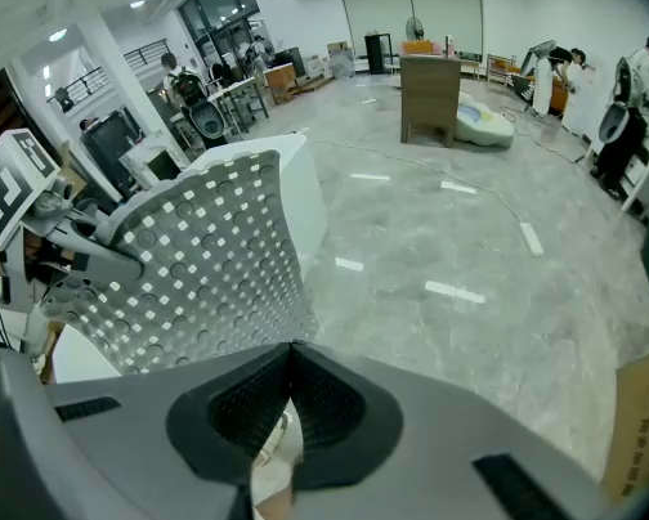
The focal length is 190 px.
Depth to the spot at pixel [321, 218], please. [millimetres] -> 1107 millimetres
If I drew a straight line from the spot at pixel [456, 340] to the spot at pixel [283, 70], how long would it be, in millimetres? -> 4909 millimetres
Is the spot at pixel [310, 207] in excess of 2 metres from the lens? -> Nope
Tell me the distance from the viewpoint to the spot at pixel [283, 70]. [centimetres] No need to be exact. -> 288 centimetres
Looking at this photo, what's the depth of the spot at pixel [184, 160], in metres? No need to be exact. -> 1.71 metres
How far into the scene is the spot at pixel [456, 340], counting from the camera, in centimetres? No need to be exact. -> 77 centimetres
